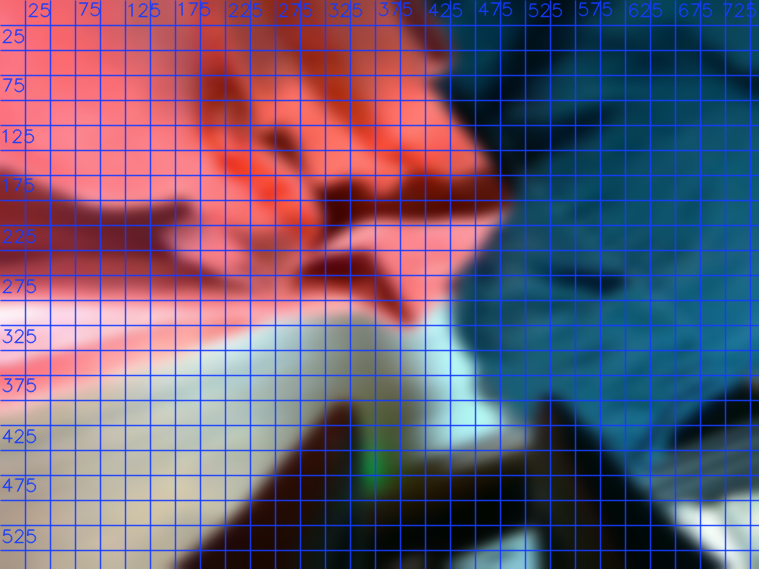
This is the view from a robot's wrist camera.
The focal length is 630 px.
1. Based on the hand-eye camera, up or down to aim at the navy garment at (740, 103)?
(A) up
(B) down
A
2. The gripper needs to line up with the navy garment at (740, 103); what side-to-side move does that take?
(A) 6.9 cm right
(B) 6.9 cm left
A
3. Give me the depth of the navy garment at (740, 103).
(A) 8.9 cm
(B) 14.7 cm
B
